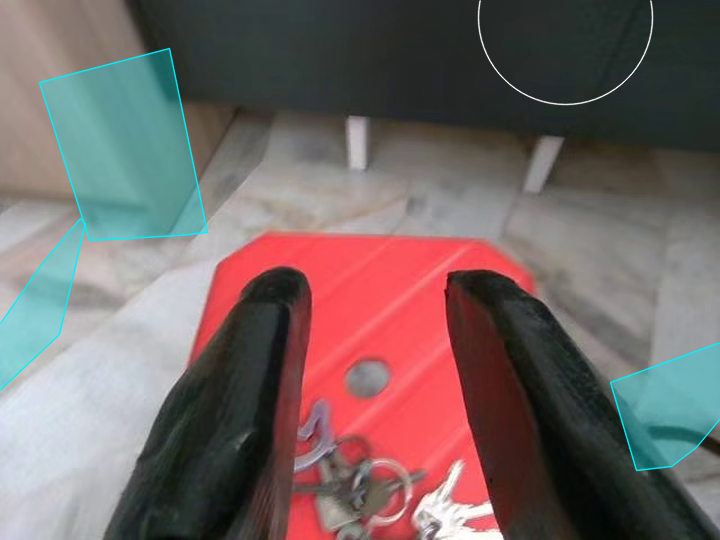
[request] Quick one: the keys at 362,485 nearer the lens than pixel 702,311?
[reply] Yes
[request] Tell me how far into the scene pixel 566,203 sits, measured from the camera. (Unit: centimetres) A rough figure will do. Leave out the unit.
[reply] 98
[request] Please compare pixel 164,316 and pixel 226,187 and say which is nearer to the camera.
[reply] pixel 164,316
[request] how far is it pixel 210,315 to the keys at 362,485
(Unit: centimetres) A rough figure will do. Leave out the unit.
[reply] 17
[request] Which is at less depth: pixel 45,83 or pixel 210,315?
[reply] pixel 210,315
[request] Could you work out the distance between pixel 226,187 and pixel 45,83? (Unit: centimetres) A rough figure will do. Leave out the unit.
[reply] 40
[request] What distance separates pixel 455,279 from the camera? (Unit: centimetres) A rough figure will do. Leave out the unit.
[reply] 9
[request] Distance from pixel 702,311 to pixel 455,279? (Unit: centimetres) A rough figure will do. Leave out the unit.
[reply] 97
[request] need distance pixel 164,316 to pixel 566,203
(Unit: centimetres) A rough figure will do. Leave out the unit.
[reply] 86
